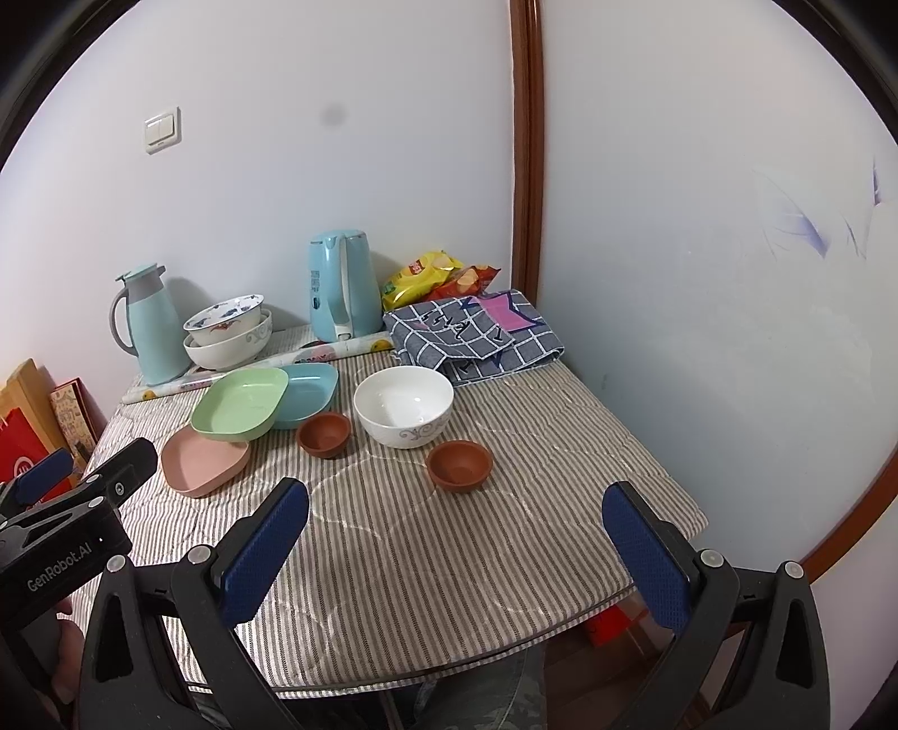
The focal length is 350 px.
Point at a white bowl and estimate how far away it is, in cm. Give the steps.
Location: (404, 414)
Endpoints: (352, 402), (451, 412)
Size in the image = sqrt((451 - 352)^2 + (412 - 402)^2) = 100 px
Physical size: about 12.3 cm
Depth = focal length * physical size / size in the image = 350 * 12.3 / 100 = 43.0 cm
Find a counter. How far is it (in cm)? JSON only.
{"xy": [449, 551], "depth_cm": 31.0}
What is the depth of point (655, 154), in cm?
37.9
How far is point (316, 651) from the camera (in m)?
0.214
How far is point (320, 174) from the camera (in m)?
0.578
